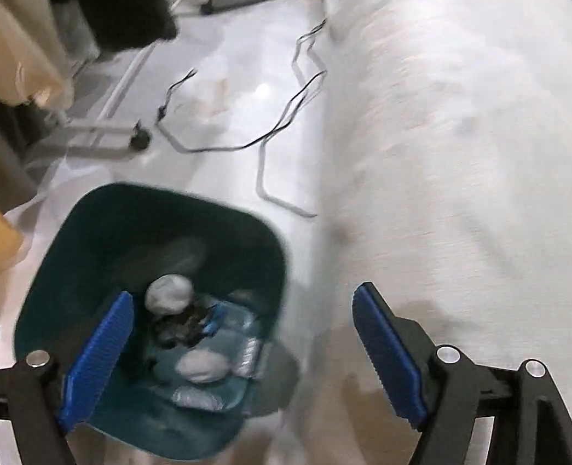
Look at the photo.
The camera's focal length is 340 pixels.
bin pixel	x=155, y=310
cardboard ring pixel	Can't see any cardboard ring.
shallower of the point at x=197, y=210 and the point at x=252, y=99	point at x=197, y=210
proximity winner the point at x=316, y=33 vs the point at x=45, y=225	point at x=45, y=225
